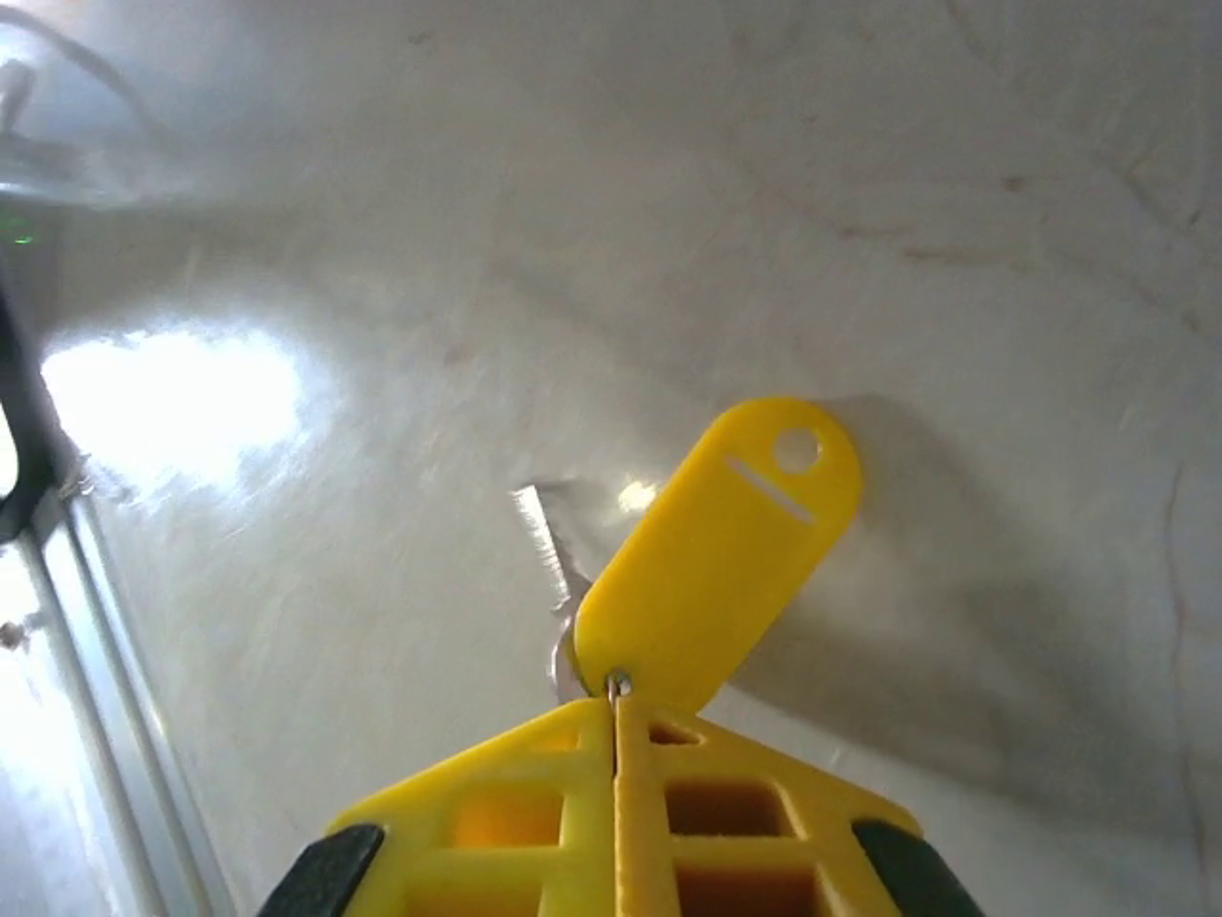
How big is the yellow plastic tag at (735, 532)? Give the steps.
Physical size: about 4.2 cm
Edges: (630, 674), (825, 412)
Size in the image = sqrt((825 - 630)^2 + (674 - 412)^2) = 327 px
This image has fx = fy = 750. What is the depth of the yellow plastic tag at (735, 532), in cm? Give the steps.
Distance from the camera = focal length * physical size / size in the image = 750 * 4.2 / 327 = 9.6 cm
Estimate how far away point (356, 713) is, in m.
0.160
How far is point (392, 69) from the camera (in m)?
0.132
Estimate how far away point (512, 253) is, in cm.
12.2
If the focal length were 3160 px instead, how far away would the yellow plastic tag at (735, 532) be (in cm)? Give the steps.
Distance from the camera = focal length * physical size / size in the image = 3160 * 4.2 / 327 = 40.6 cm
